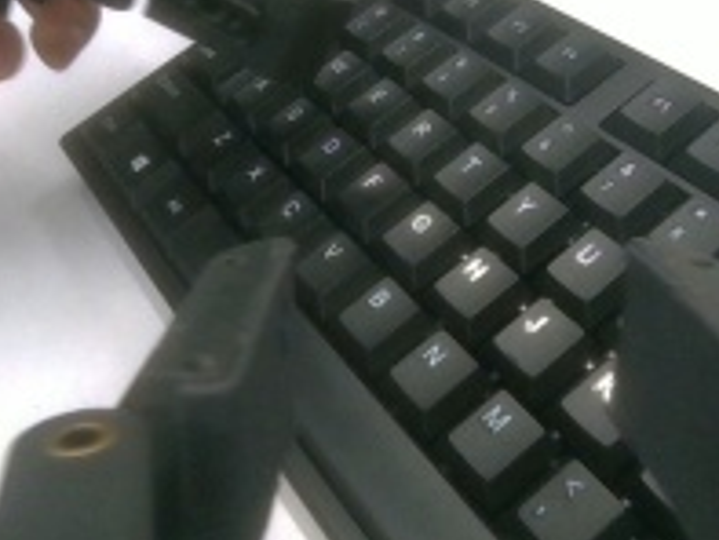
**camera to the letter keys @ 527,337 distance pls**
Roughly 15.4 cm from the viewpoint.

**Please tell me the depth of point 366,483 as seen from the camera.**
I'd say 14.9 cm.

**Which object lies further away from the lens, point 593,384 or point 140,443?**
I'd go with point 593,384.

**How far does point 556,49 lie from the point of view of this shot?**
Roughly 19.6 cm from the viewpoint.

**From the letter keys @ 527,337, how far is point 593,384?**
Around 1.6 cm.

